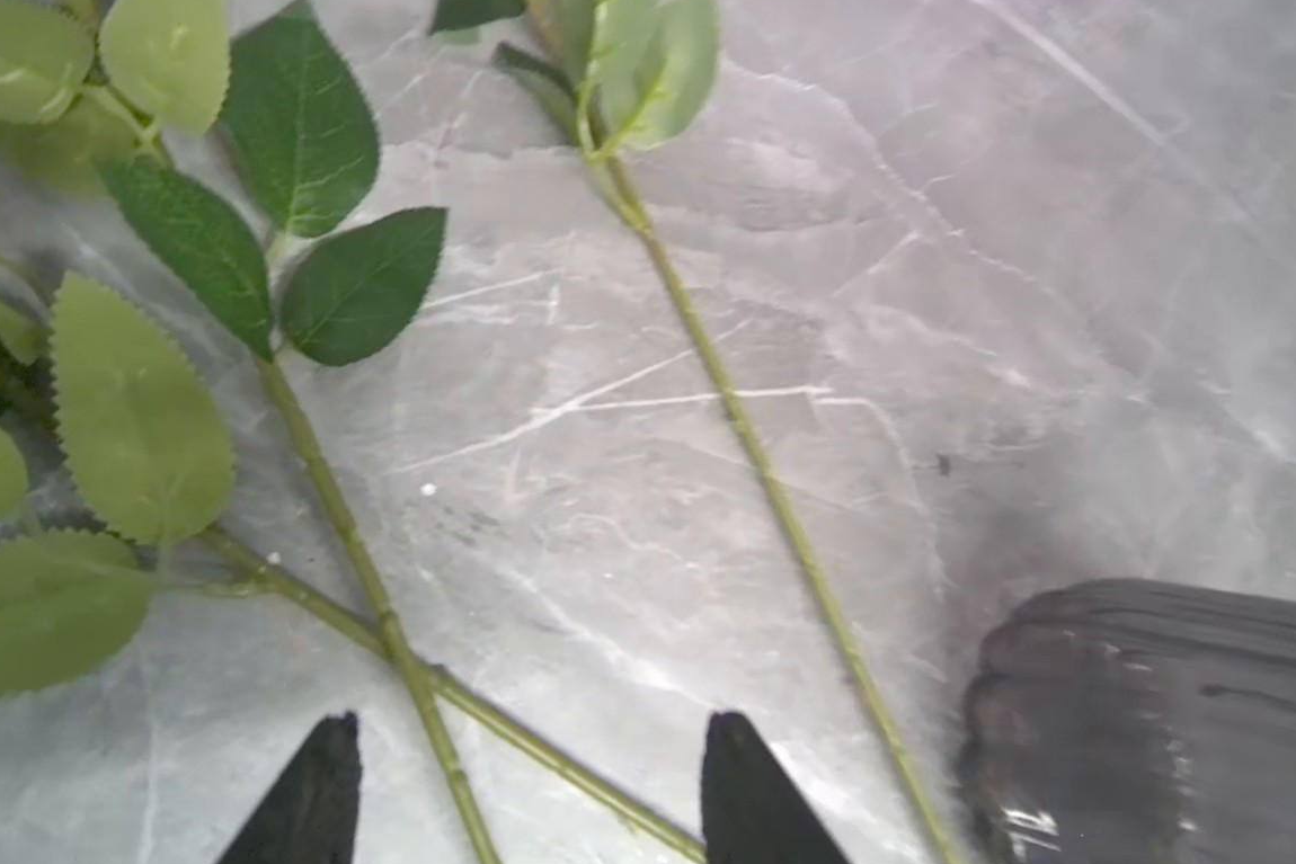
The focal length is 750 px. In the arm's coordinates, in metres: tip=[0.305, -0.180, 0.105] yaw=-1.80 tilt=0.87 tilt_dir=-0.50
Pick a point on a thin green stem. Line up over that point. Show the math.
Thin green stem: at (405, 660)
Where the gripper would land: (412, 708)
Offset right in the picture ≈ -0.003 m
Offset up in the picture ≈ 0.010 m
Picture right, in the arm's axes = (cos(yaw), sin(yaw)) = (cos(-1.80), sin(-1.80)) = (-0.227, -0.974)
Picture up, in the arm's axes = (-sin(yaw), cos(yaw)) = (0.974, -0.227)
Move = offset right × picture right + offset up × picture up = -0.003 × (-0.227, -0.974) + 0.010 × (0.974, -0.227) = (0.010, 0.001) m
Goal = tip + move = (0.305, -0.180) + (0.010, 0.001) = (0.315, -0.179) m
Length of the move = √(0.010² + 0.001²) = 0.010 m
Lined up before moving (within 0.02 m)? 0.010 < 0.02, so yes
